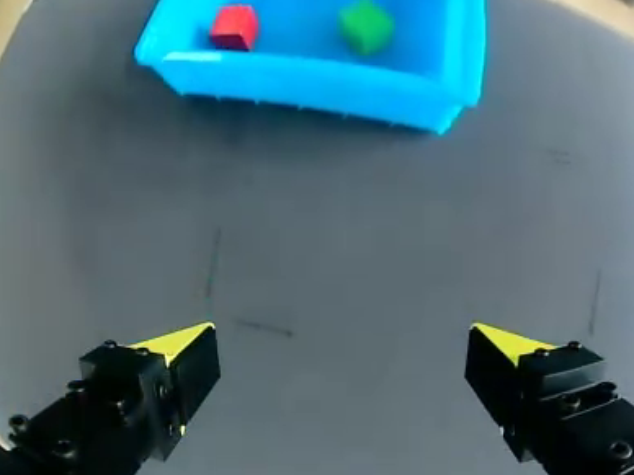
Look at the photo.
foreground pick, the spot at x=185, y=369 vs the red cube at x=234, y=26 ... the spot at x=185, y=369
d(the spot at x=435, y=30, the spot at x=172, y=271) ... 0.288 m
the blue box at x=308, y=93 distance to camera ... 0.221 m
